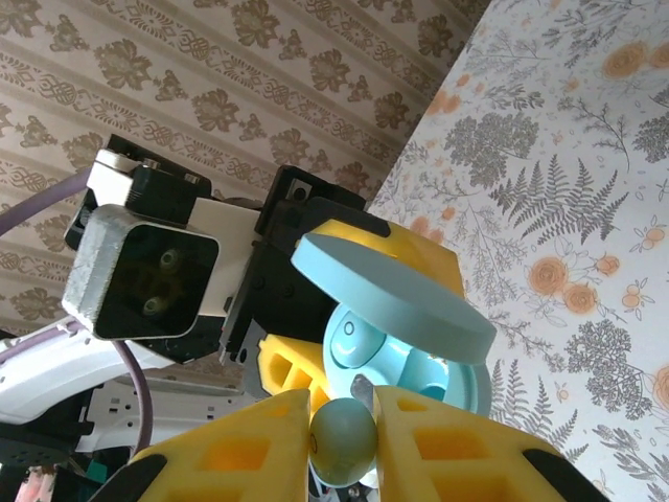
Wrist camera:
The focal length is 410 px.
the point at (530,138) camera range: 19.3 inches
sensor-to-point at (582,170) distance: 16.6 inches
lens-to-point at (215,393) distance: 20.7 inches
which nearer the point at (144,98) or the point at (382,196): The point at (144,98)
